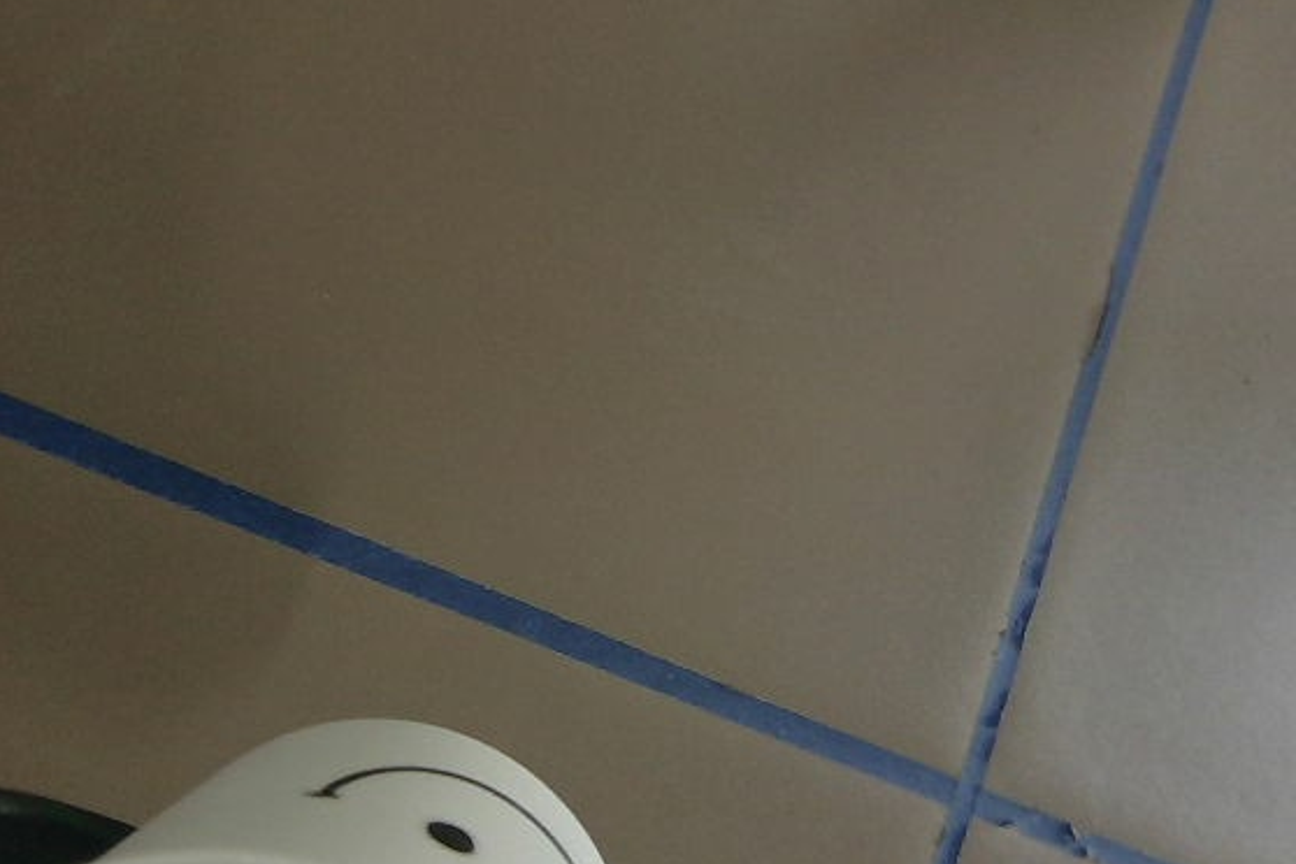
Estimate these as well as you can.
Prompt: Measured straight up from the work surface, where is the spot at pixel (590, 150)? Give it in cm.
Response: 0.0

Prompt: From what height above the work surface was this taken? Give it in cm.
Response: 29.4

